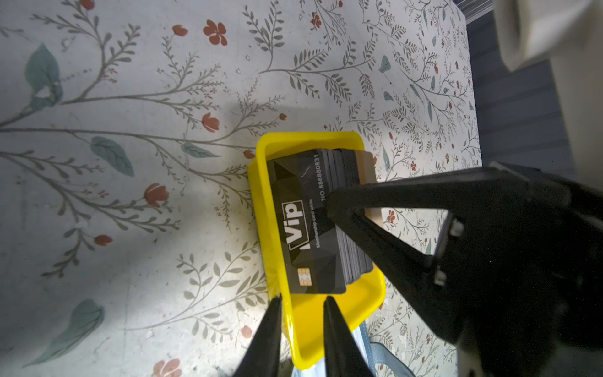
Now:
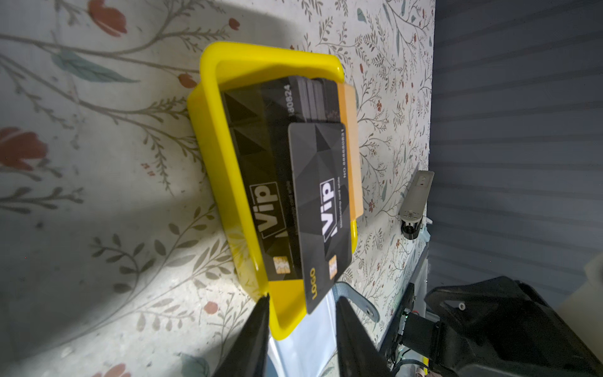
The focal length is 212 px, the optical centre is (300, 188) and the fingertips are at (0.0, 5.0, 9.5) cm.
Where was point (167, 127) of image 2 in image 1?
[233, 183]
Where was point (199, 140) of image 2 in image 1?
[252, 192]
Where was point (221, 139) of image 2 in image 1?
[265, 193]
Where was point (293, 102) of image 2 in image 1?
[320, 166]
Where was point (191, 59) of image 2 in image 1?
[252, 140]
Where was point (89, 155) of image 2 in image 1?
[187, 200]
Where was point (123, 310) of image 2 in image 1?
[186, 313]
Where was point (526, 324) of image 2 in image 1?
out of view
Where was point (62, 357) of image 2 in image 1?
[146, 337]
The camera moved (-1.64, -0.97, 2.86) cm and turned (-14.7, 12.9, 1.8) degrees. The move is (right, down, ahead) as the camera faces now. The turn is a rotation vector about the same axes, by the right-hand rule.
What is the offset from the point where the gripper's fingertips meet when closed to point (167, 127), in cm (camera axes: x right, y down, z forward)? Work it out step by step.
In image 1: (233, 183)
Lens distortion: small
Without the rotation = (233, 183) rotated by (14.7, -12.9, -1.8) degrees = (170, 126)
Parallax in x = 170 - 167 = 3 px, too small to triangulate
Estimated depth ~ 9.8 cm
Right of the camera ~ -6.2 cm
Down from the camera ~ -2.6 cm
From the fingertips = (right, down, depth) - fingertips = (-6.2, -2.6, 9.8) - (0.0, 5.0, 9.5) = (-6.2, -7.6, 0.3) cm
Between the fingers? no
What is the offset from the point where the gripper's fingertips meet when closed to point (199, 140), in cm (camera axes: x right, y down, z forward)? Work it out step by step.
In image 1: (252, 192)
Lens distortion: small
Without the rotation = (252, 192) rotated by (14.7, -12.9, -1.8) degrees = (195, 137)
Parallax in x = 195 - 199 = -4 px, too small to triangulate
Estimated depth ~ 10.2 cm
Right of the camera = (x - centre x) * depth / focal length = (199 - 300) * 10.2 / 212 = -4.9 cm
Down from the camera = (y - centre y) * depth / focal length = (140 - 188) * 10.2 / 212 = -2.3 cm
From the fingertips = (right, down, depth) - fingertips = (-4.9, -2.3, 10.2) - (0.0, 5.0, 9.5) = (-4.9, -7.3, 0.7) cm
Between the fingers? no
